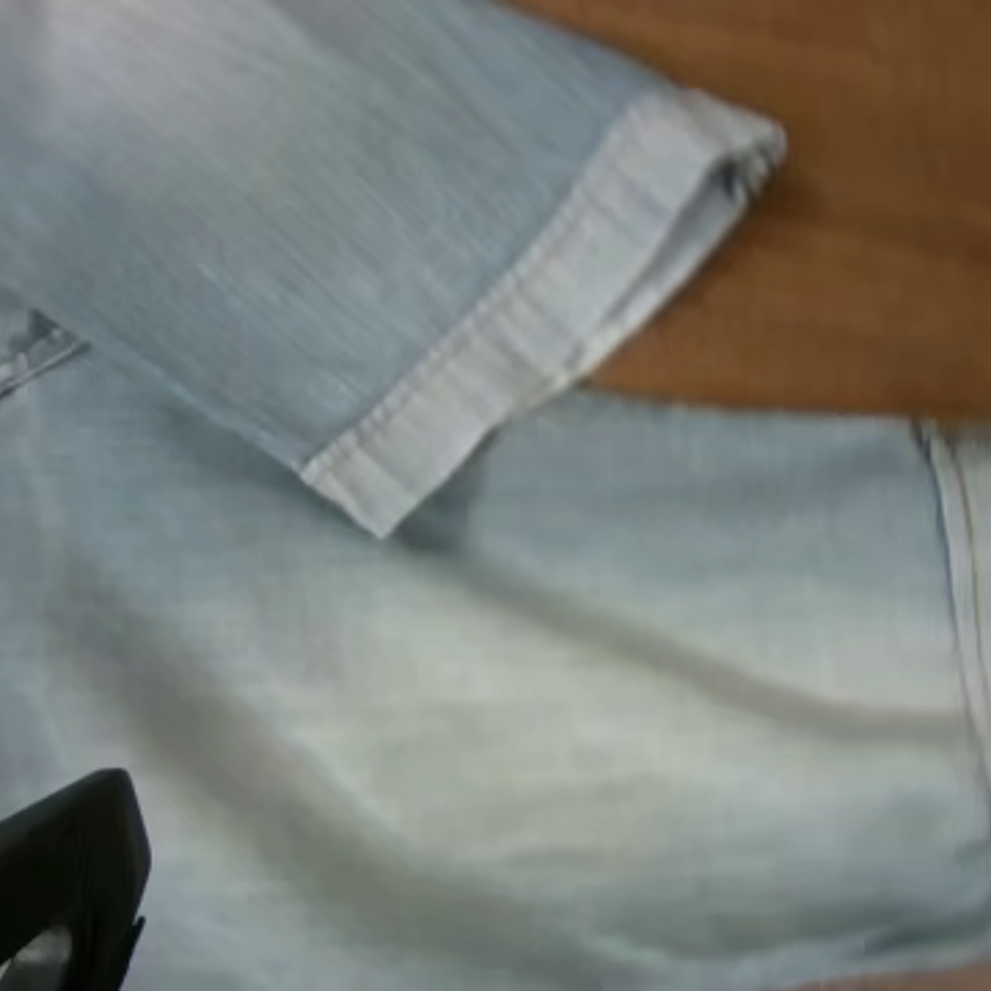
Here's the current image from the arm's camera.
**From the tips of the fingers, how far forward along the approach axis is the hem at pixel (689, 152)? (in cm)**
26.1 cm

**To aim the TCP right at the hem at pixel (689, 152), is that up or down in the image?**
up

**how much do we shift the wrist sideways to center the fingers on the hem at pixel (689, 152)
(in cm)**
3.2 cm right

